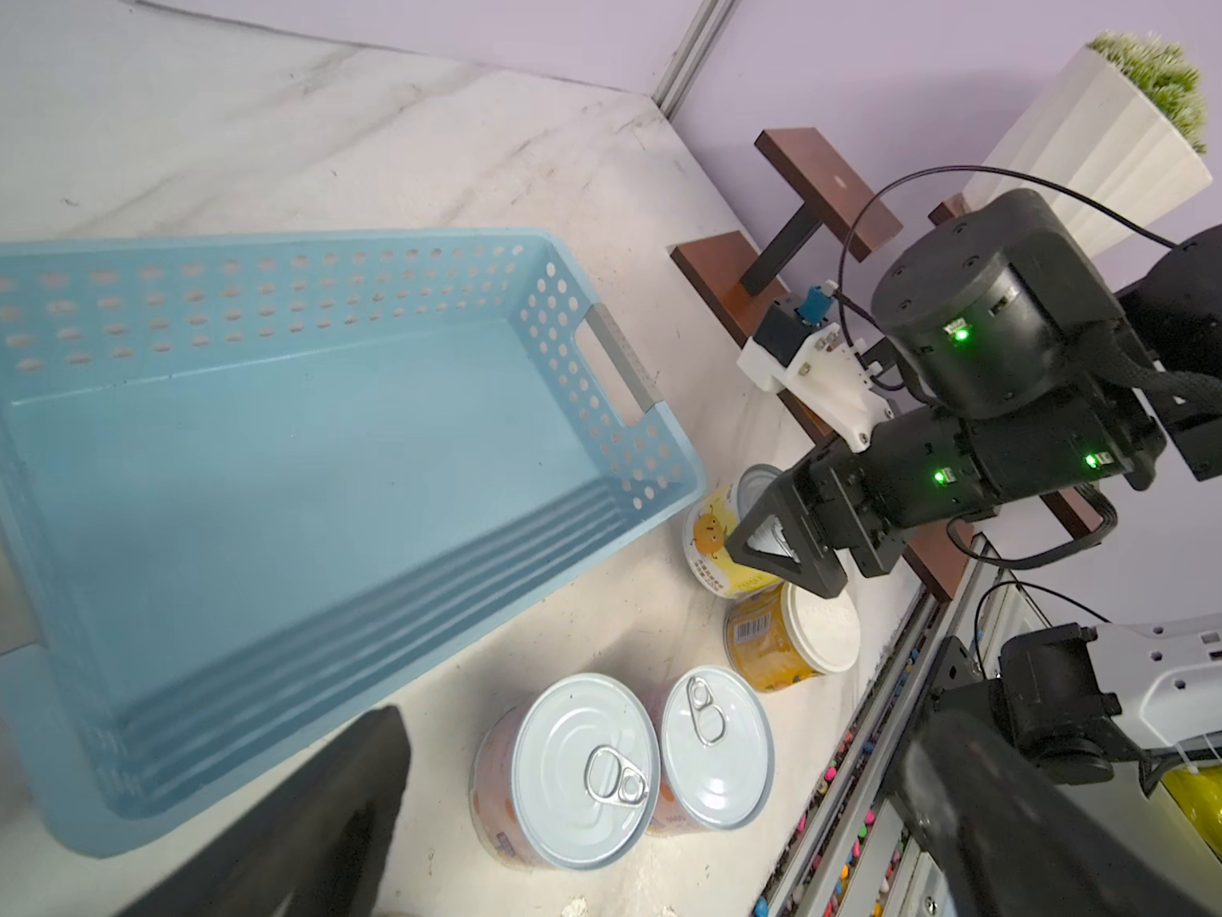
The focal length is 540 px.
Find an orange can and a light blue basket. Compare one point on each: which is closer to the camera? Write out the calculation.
Orange can: at (793, 632), depth ≈ 35.1 cm
Light blue basket: at (308, 452), depth ≈ 30.3 cm
Depths: 30.3 < 35.1
Answer: light blue basket
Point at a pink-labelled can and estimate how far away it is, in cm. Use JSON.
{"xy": [708, 712], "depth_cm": 29.9}
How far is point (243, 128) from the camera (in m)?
0.38
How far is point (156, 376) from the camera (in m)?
0.28
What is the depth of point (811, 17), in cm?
66.3
